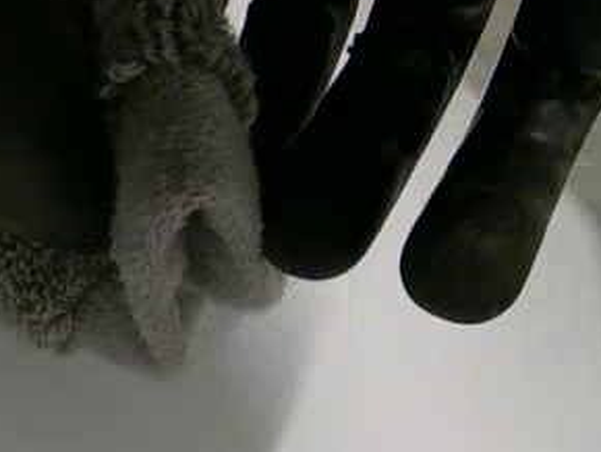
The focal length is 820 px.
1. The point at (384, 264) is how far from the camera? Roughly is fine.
34 cm
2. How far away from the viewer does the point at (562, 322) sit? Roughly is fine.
46 cm
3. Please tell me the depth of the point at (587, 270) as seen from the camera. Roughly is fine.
54 cm
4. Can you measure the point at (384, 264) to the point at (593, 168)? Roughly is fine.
35 cm
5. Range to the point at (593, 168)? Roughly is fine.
64 cm
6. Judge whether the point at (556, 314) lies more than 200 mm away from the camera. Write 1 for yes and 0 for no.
1
